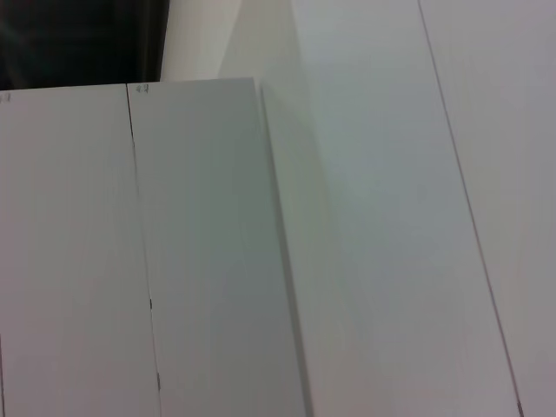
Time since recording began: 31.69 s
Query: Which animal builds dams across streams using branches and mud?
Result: Beavers build dams across streams using branches and mud.
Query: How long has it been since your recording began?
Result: 31.69 seconds
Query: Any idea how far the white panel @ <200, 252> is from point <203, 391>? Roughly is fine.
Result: 35 cm
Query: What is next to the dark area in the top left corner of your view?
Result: A pale, smooth panel is right next to the dark area.
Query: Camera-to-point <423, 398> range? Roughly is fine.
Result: 79 cm
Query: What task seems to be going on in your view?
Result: No clear task is visible; only plain panels are in view.
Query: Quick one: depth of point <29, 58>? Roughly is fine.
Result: 453 cm
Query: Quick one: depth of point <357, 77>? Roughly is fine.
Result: 88 cm
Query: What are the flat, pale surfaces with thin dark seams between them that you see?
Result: They look like smooth white panels, such as boards or cabinet fronts.
